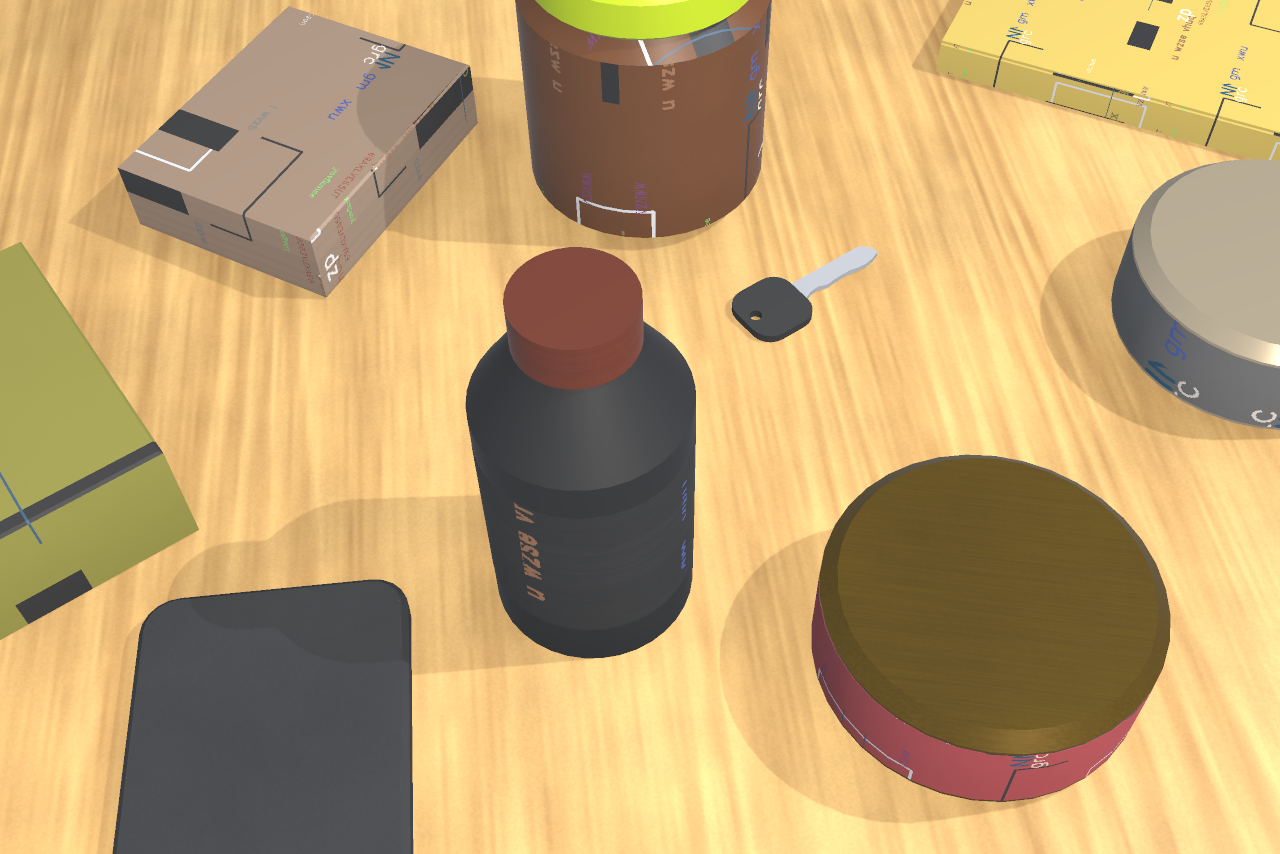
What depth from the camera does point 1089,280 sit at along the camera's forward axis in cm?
46.1

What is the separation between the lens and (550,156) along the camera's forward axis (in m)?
0.459

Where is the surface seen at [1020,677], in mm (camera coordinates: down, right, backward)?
(58, 89, -337)

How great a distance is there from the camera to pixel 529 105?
1.498 ft

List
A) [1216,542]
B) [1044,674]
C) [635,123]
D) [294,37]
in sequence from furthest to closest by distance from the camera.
1. [294,37]
2. [635,123]
3. [1216,542]
4. [1044,674]

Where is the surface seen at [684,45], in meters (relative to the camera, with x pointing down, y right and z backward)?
(-0.109, 0.013, -0.413)

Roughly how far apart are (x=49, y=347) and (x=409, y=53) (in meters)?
0.165

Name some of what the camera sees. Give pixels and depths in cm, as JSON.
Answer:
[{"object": "bottle", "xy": [585, 458], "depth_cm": 31.8}, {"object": "can", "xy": [987, 627], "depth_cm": 34.5}]

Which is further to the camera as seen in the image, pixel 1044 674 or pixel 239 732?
pixel 239 732

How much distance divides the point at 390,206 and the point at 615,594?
0.598ft

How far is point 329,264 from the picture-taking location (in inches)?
17.93

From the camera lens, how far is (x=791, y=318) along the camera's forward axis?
0.449m

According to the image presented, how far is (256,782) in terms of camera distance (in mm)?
353

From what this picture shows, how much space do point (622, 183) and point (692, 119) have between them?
3.2cm

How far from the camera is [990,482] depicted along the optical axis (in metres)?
0.371

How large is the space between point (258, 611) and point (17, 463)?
73 millimetres

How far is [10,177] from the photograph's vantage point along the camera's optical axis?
19.66 inches

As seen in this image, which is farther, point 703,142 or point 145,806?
point 703,142
